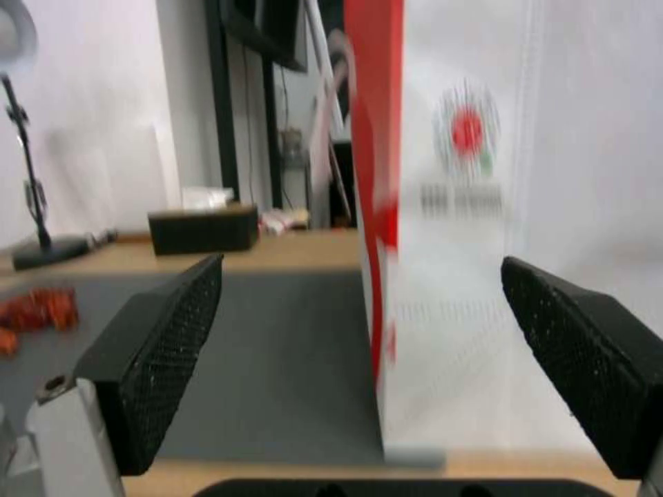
1. What distance separates the spot at pixel 511,220 from the camera? (in cm) Leave out the unit.
22.3
2. Does the spot at pixel 429,139 or the spot at pixel 139,167 sit farther from the camera?
spot at pixel 139,167
3. How far back from the lens is the spot at pixel 431,413? (in cm) Leave out the unit.
25.3
4. For this image, determine the depth of the spot at pixel 186,212. (in cm) Leave out the unit.
76.0
5. the depth at the spot at pixel 343,375? (in cm) Leave out the unit.
37.5
6. how far apart the spot at pixel 76,302 and the spot at pixel 139,167
(in cm) Leave out the unit.
37.9
7. Give the depth of the spot at pixel 76,302 relative to the camera. (in cm) Leave out the unit.
57.9
8. Give the 3D distance separating the spot at pixel 343,375 and the spot at pixel 429,139. (in cm) Leave out the unit.
23.0
